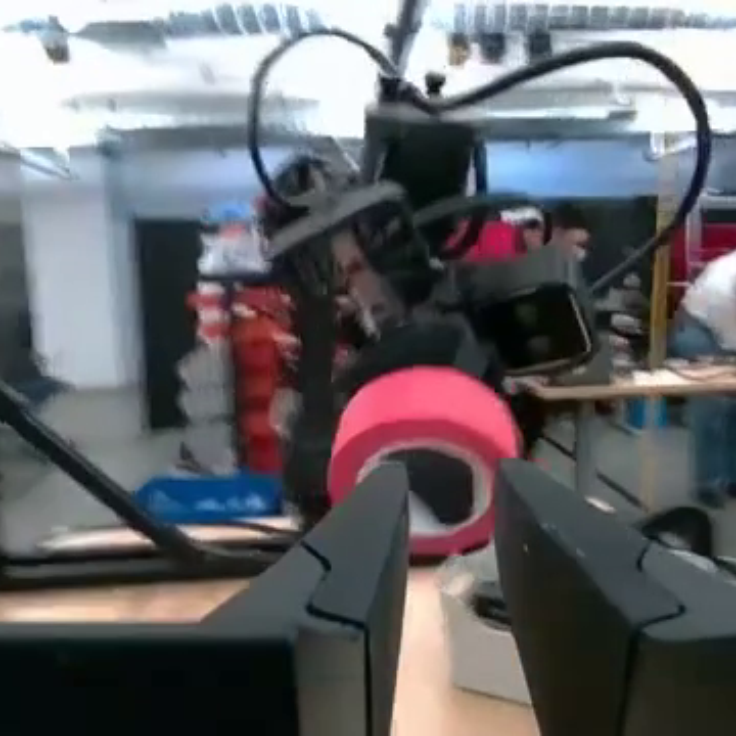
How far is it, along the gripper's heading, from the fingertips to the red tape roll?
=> 4.5 inches.
